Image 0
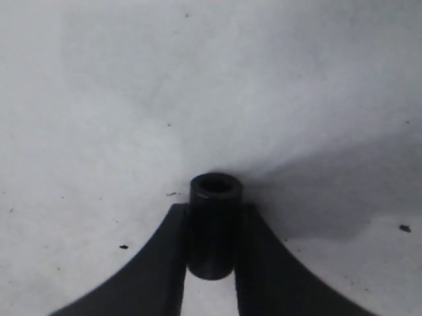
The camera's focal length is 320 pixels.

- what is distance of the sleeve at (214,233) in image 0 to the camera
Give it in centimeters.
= 10.3
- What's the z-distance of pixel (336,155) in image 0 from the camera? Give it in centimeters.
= 9.9
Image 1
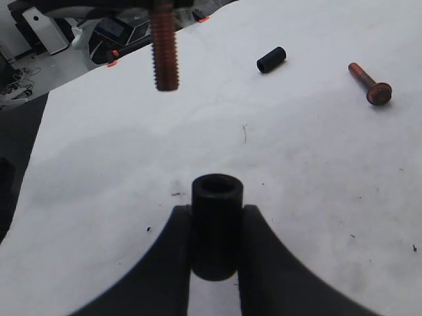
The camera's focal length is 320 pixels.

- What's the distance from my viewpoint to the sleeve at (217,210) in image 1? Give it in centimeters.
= 10.2
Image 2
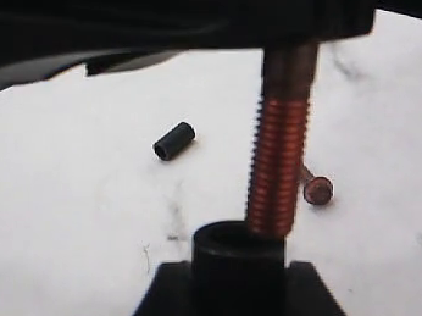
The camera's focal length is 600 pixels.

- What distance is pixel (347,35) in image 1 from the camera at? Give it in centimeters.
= 39.4
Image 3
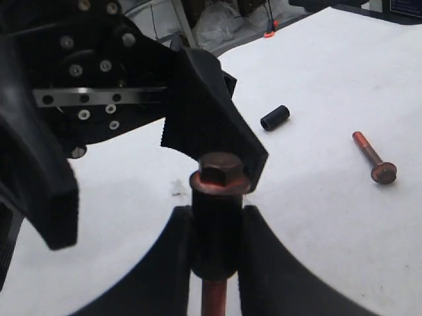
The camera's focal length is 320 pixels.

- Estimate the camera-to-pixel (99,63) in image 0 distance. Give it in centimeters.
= 11.3
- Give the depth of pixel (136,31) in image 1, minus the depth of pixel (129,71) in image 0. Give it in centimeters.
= 167.7
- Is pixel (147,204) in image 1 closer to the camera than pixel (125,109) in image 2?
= Yes
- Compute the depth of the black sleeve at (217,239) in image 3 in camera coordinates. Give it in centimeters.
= 10.5
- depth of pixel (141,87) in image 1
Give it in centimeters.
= 48.0
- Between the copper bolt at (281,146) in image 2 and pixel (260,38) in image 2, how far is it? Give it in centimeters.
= 2.1
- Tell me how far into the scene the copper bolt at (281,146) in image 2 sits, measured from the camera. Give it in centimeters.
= 10.6
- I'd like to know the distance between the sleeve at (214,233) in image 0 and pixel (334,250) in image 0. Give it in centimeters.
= 4.2
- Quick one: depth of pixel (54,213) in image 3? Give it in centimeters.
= 8.3
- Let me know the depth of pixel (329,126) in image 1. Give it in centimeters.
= 28.1
